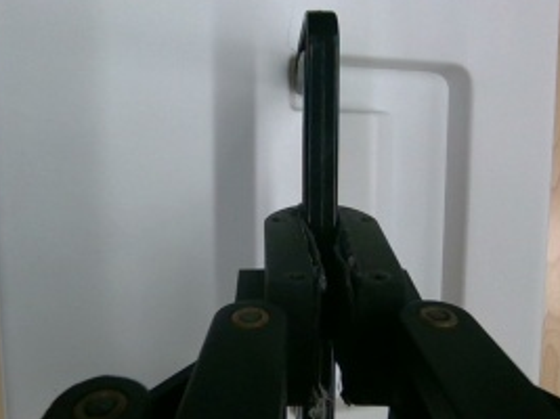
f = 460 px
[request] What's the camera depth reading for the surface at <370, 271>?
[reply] 80 millimeters
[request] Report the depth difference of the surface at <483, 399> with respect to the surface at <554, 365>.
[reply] -350 millimeters
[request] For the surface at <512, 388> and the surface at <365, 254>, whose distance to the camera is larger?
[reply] the surface at <365, 254>
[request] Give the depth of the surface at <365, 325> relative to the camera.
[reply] 77 millimeters
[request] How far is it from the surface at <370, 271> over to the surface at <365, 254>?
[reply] 6 millimeters
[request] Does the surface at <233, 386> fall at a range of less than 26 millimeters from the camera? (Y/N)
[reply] N
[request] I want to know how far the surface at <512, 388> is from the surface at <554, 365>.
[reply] 427 millimeters
